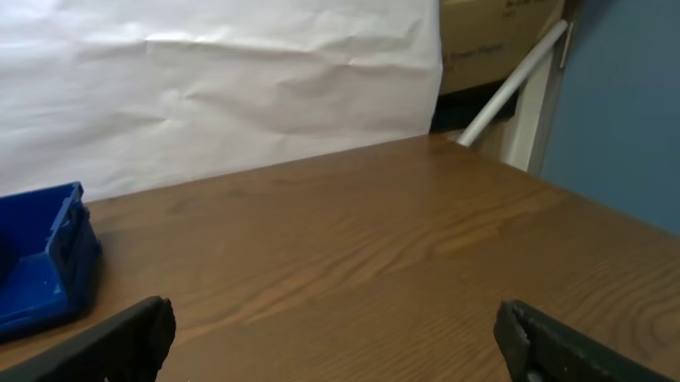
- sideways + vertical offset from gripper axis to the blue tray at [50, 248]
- Left: 25.1 centimetres; down: 10.8 centimetres.
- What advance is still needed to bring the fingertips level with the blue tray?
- Around 16.1 centimetres.
